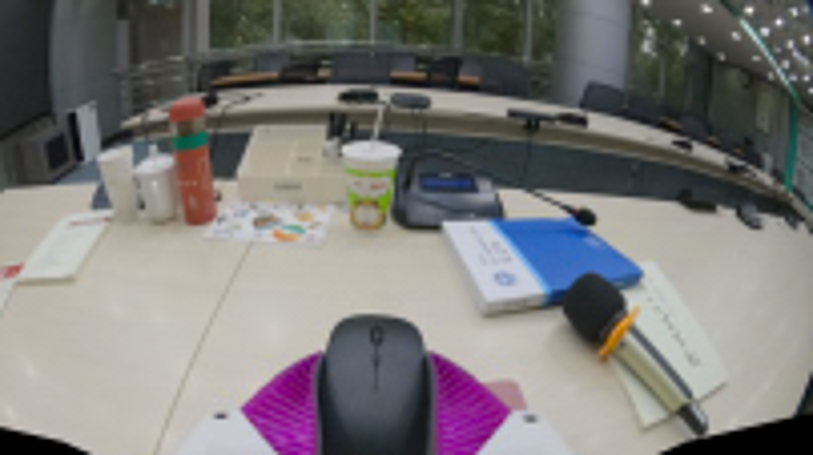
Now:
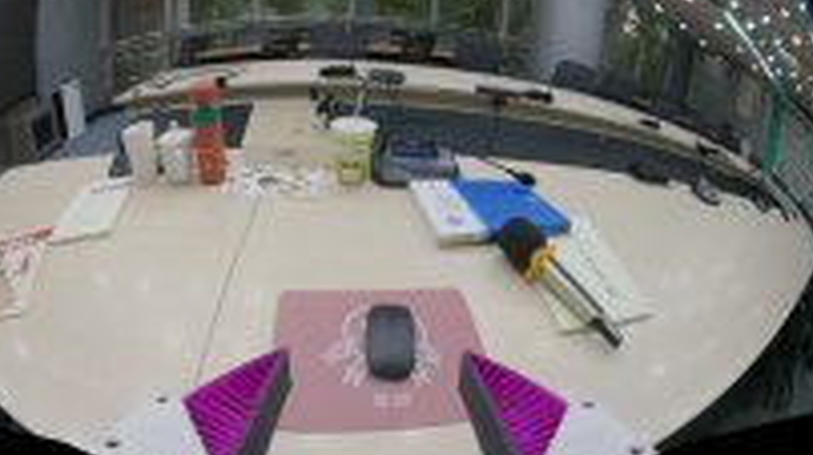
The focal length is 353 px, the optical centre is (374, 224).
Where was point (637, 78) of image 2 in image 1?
[661, 98]
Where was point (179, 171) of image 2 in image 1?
[158, 206]
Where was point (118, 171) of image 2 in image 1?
[100, 202]
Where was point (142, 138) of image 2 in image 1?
[120, 166]
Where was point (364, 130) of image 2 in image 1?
[383, 157]
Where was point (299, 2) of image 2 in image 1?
[322, 30]
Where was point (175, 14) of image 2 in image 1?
[194, 38]
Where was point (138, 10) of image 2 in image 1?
[156, 34]
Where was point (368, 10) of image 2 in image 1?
[390, 36]
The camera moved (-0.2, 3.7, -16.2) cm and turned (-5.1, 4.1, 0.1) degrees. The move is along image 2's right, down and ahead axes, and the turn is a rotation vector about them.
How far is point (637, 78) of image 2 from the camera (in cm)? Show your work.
Match in image 1: (661, 98)
Lens distortion: too large to triangulate
Depth by eye ≈ 541.2 cm
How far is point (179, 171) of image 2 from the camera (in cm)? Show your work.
Match in image 1: (158, 206)
Lens distortion: too large to triangulate
Depth by eye ≈ 68.8 cm
